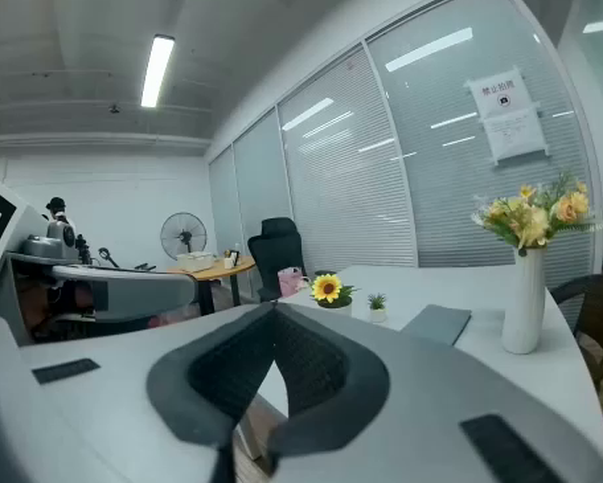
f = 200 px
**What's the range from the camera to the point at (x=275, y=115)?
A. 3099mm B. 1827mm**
B

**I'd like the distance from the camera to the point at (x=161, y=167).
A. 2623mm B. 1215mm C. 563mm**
A

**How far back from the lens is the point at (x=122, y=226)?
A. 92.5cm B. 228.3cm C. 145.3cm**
B

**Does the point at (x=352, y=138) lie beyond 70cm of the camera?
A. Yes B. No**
A

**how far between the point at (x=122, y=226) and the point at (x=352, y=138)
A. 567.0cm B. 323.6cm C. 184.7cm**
B

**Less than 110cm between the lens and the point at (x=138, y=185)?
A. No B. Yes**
A

